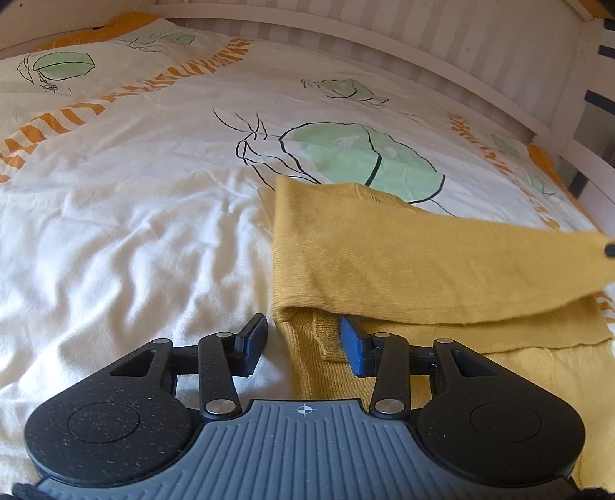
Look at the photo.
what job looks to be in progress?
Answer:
It looks like a yellow cloth item is being folded on a bed.
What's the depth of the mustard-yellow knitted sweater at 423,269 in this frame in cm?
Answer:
19 cm
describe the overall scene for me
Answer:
A wrist or gripper camera looks across a bed covered in a white sheet with green and orange printed designs. A mustard-yellow cloth item lies partly folded in front of the gripper, with one side lifted. A pale slatted frame runs along the back.
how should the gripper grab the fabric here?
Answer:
pinch an edge gently
